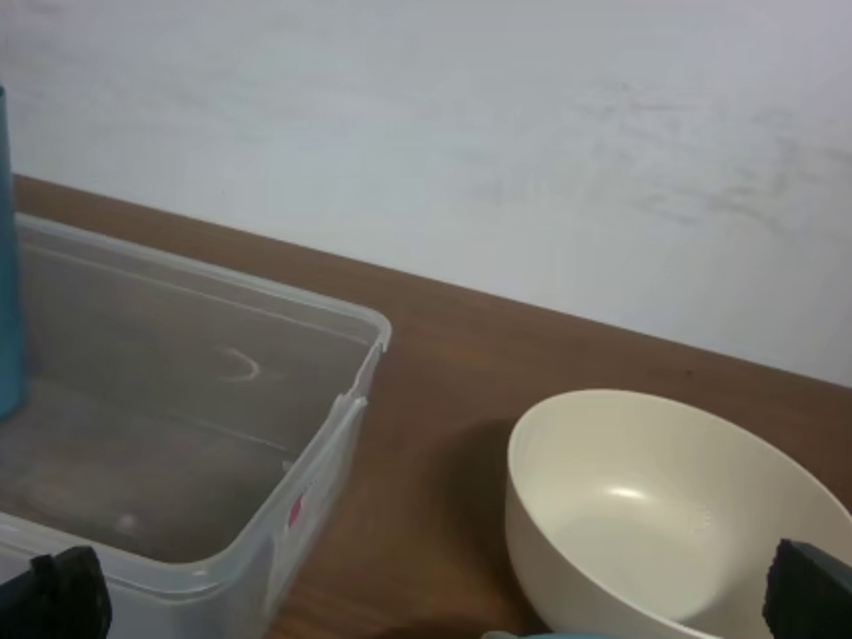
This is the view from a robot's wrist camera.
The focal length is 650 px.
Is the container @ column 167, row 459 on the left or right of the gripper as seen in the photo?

Left

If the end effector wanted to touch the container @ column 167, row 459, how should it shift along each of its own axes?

14.1 cm to the left, 13.5 cm down and 22.5 cm forward

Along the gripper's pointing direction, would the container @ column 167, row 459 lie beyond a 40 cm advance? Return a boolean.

False

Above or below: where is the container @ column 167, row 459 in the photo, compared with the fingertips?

Above

